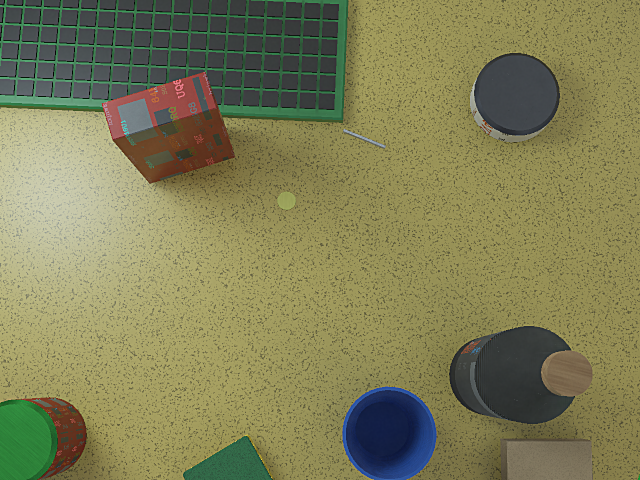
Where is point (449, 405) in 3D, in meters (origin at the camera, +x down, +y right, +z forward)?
(0.161, 0.126, 0.906)

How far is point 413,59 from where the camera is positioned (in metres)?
0.959

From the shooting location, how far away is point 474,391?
30.60 inches

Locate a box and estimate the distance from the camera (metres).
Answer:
[170,128], 0.786 metres

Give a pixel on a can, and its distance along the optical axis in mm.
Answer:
[514,97], 917 mm

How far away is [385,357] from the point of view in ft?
2.996

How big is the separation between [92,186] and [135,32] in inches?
6.40

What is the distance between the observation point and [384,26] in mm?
964

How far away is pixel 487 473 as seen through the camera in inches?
35.30

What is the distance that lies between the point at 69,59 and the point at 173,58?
10.5cm

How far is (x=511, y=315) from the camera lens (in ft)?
3.017

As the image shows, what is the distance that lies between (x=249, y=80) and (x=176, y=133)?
159 mm

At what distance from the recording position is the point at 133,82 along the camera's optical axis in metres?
0.939

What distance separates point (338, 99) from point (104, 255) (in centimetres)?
28.2

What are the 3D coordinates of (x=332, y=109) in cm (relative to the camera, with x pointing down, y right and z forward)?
(-13.1, 1.3, 93.4)

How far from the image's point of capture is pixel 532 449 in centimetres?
86.8
